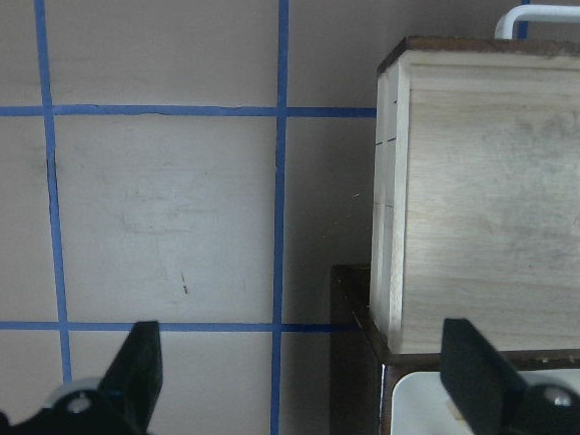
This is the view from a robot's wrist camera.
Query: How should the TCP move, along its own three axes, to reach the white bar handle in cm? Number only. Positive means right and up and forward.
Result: 19, 14, 22
